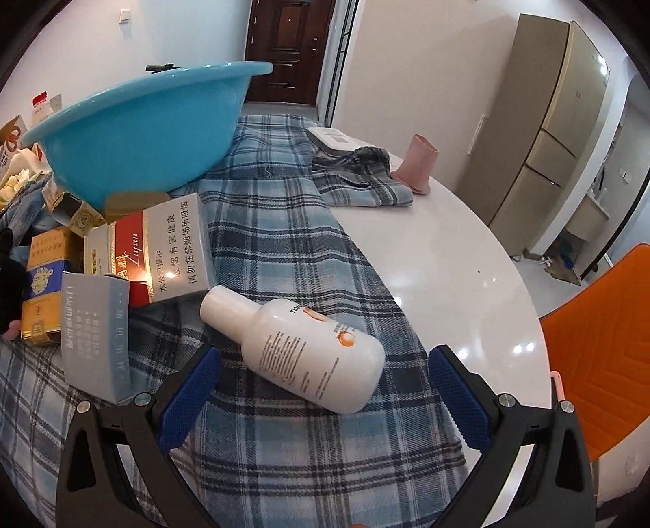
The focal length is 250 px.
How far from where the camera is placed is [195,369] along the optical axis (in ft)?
0.274

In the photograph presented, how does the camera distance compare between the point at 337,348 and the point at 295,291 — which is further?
the point at 295,291

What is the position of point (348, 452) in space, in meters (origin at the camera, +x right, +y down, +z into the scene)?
(0.011, 0.085, 0.097)

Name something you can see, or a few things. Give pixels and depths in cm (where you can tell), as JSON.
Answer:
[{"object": "white round table", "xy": [466, 260], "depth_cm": 21.1}, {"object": "pink cup", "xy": [418, 171], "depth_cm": 25.7}, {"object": "grey box", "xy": [95, 325]}, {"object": "orange chair", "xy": [601, 345]}, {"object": "basin", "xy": [137, 130], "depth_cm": 11.7}, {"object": "white bottle", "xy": [300, 345], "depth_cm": 9.3}]

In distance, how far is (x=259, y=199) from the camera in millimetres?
206

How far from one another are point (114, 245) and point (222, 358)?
89 mm

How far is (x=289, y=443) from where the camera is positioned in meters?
0.096

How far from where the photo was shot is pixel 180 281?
0.353 feet

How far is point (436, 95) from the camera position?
1.082 meters

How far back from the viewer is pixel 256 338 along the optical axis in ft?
0.320

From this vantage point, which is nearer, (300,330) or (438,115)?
(300,330)

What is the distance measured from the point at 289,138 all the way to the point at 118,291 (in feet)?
1.044

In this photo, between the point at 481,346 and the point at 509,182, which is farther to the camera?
the point at 509,182

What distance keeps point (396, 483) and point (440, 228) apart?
227 mm

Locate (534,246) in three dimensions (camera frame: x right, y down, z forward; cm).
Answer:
(168.0, -22.1, 146.9)

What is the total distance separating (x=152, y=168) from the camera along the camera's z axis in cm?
15.6

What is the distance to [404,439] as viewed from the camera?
10.3cm

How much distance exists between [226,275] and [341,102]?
4.617ft
